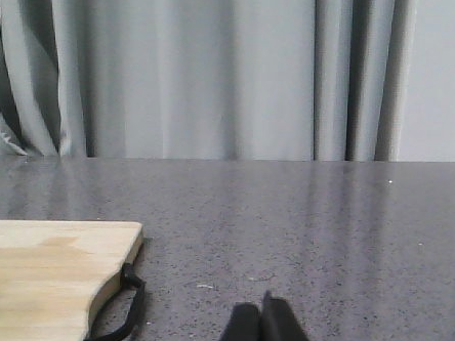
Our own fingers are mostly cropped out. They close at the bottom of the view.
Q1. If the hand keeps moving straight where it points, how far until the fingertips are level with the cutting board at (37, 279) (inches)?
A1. around 8.1 inches

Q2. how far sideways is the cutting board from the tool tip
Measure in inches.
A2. 6.0 inches left

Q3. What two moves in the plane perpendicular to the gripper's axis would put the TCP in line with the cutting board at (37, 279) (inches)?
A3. 6.0 inches left, 3.9 inches down

